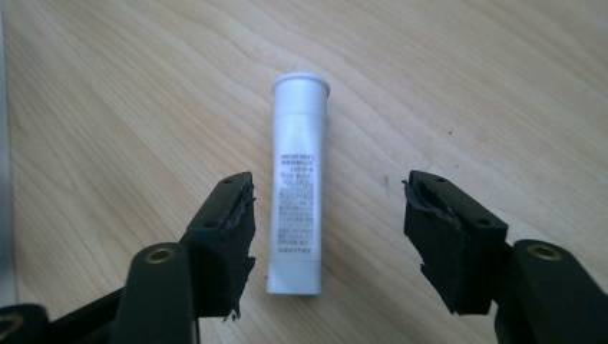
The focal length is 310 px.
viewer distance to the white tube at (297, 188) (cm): 12
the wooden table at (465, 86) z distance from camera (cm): 16
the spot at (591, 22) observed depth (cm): 17
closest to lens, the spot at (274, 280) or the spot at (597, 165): spot at (274, 280)
